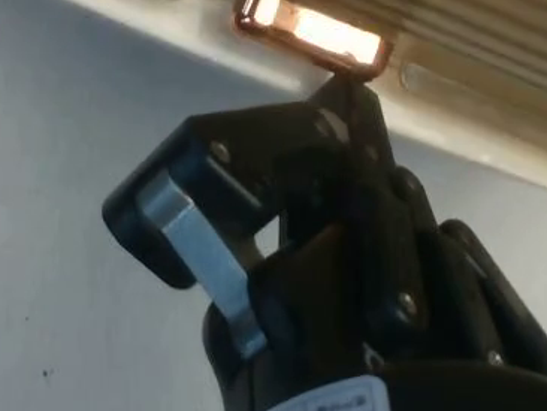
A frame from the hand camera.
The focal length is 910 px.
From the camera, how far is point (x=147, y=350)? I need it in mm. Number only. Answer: 448
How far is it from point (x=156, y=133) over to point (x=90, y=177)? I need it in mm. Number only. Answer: 36
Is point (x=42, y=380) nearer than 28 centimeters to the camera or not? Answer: No.
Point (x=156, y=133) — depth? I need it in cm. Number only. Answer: 42
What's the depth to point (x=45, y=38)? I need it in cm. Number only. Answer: 40
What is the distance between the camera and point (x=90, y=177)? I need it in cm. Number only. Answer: 42
